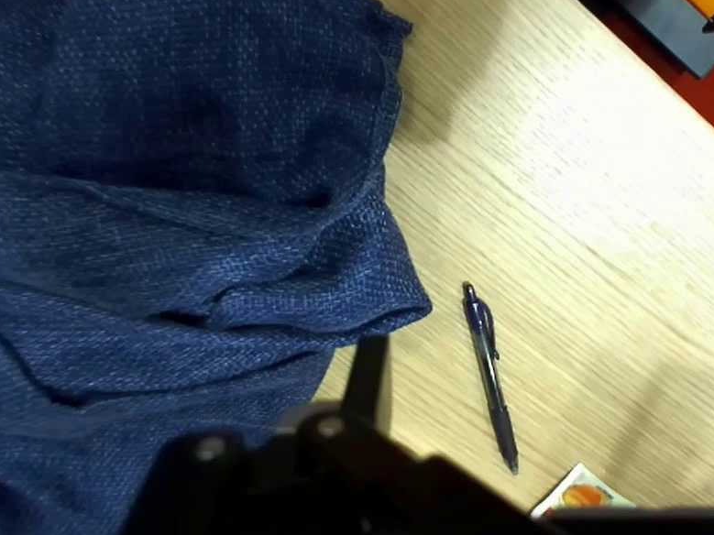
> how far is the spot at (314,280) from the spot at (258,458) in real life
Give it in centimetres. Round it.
about 23 cm
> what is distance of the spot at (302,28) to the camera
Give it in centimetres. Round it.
about 31 cm
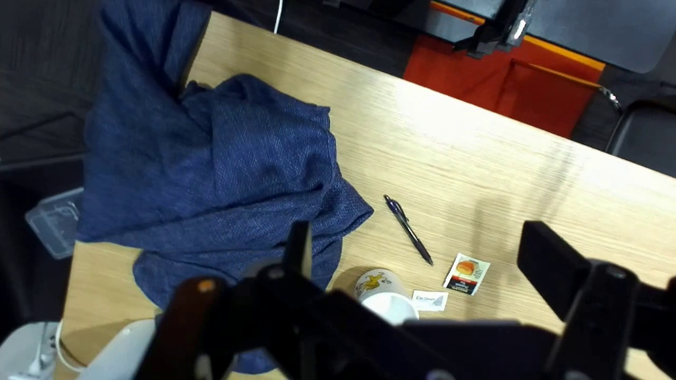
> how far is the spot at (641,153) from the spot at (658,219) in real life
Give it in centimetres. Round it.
about 33 cm
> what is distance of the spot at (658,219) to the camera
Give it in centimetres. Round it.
about 62 cm
